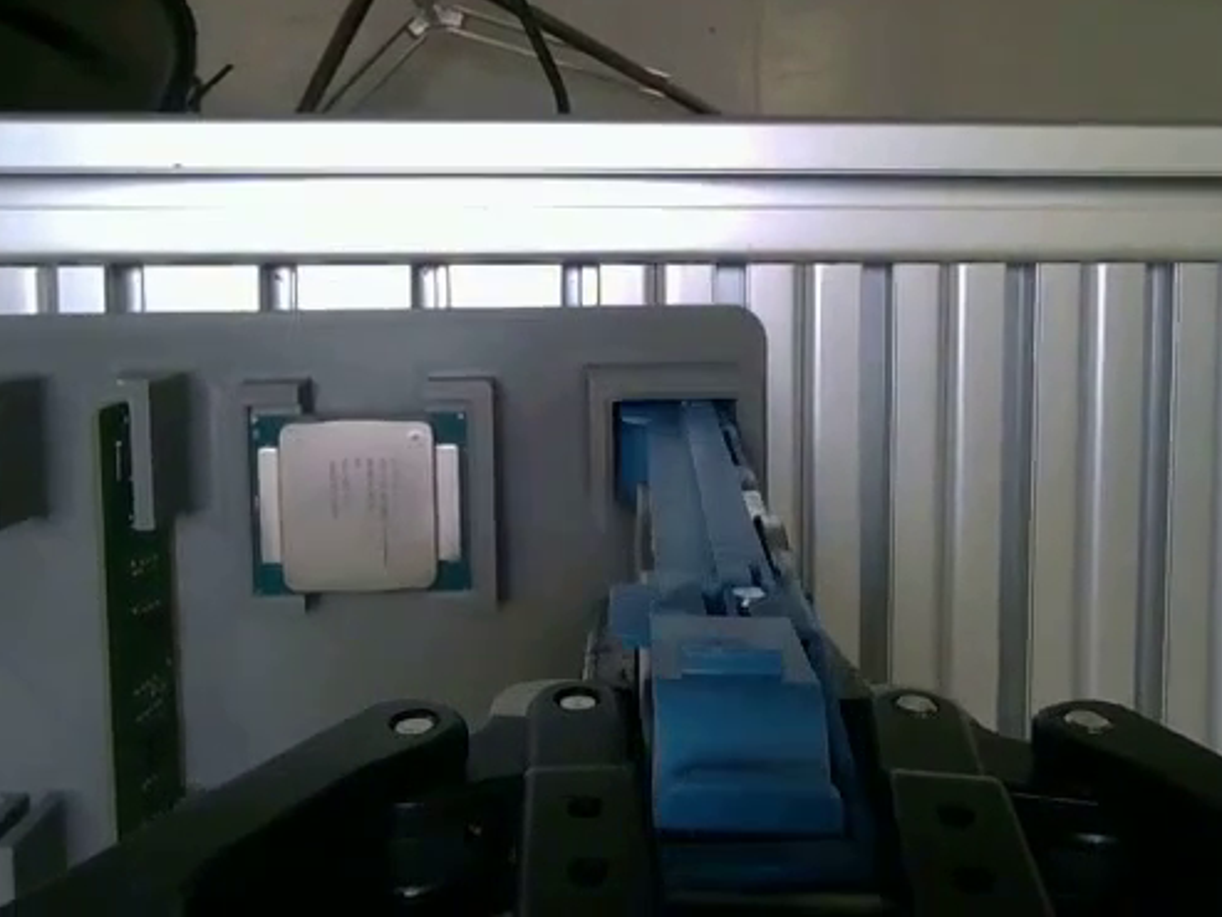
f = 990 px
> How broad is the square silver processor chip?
38 millimetres.
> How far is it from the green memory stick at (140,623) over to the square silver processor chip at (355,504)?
59 millimetres.
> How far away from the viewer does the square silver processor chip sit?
239 millimetres.
